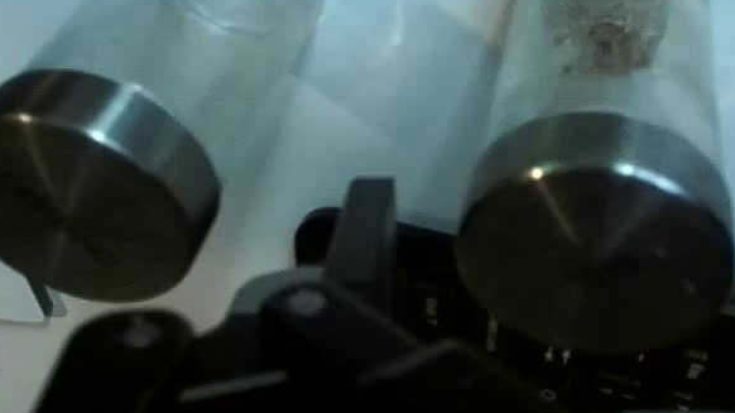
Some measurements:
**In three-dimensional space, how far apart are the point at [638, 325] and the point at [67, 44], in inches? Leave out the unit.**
4.3

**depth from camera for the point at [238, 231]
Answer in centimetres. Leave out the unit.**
29.8

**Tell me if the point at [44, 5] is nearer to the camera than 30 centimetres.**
Yes

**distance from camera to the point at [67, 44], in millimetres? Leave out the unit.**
169

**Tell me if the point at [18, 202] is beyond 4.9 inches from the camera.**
Yes

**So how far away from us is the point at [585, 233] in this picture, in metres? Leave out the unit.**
0.140

